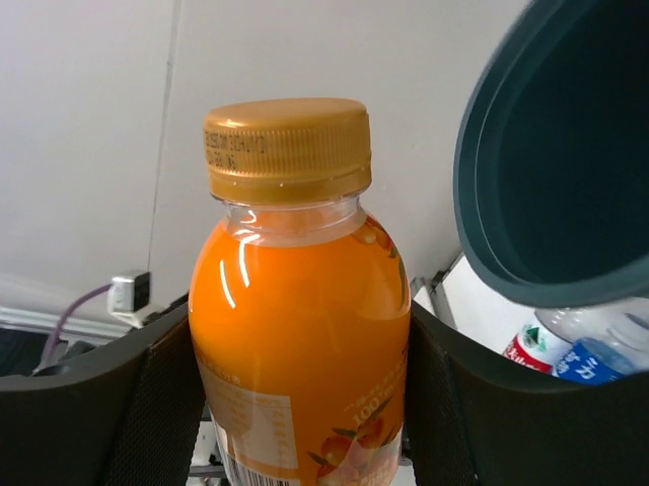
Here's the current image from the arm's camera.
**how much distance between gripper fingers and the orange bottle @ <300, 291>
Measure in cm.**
approx 6.6 cm

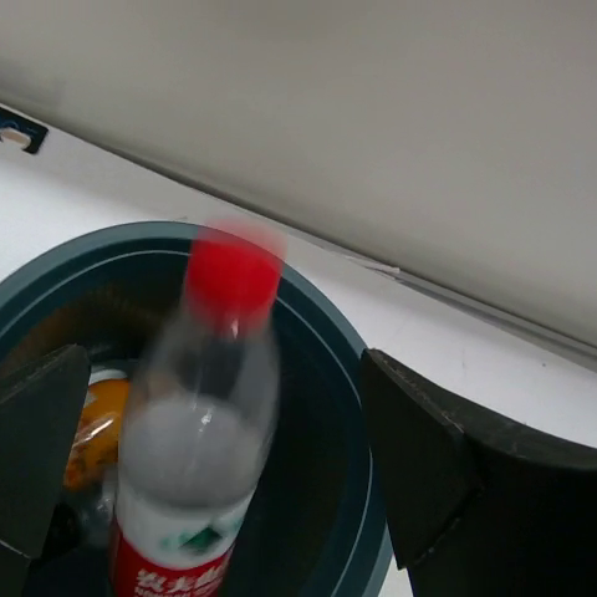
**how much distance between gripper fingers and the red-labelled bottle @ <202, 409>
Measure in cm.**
approx 5.4 cm

